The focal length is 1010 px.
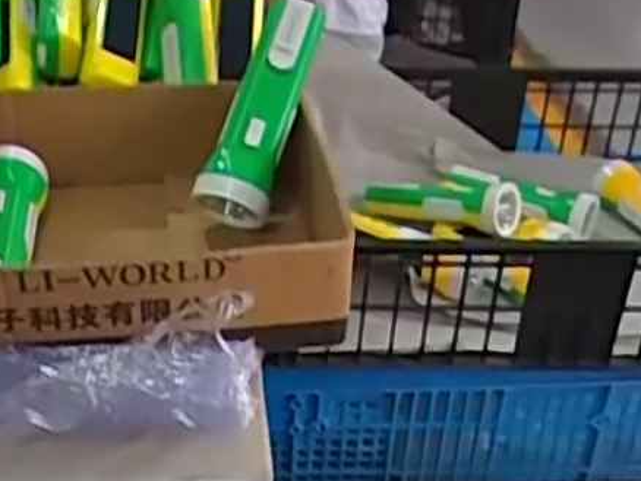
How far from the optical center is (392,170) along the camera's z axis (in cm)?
118.4

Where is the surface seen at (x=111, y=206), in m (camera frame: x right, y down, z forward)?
(-0.149, -0.024, 0.719)

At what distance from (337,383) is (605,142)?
0.565m

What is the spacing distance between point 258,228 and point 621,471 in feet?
1.724

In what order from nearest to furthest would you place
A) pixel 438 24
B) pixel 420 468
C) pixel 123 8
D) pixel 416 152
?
pixel 123 8
pixel 420 468
pixel 416 152
pixel 438 24

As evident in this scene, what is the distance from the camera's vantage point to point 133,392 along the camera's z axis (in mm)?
528

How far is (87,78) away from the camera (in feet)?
2.323

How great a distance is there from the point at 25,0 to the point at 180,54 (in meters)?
0.133

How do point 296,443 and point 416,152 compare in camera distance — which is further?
point 416,152

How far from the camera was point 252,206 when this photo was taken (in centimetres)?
66.5

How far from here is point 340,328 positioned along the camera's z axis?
621 millimetres

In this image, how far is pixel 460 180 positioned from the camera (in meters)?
1.109

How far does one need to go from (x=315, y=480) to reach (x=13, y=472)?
0.508 m

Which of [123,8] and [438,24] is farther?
[438,24]

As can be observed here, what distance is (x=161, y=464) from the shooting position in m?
0.528

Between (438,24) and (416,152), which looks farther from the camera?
(438,24)

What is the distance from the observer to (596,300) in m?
0.897

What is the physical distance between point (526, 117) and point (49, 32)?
61.5cm

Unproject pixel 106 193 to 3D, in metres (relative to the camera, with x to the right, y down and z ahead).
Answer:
(-0.154, -0.034, 0.721)

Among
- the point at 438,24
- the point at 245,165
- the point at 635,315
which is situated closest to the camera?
the point at 245,165

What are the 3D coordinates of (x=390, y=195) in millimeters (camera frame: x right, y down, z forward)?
(73, -48, 1074)

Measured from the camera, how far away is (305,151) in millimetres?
684

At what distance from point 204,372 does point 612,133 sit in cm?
87.3
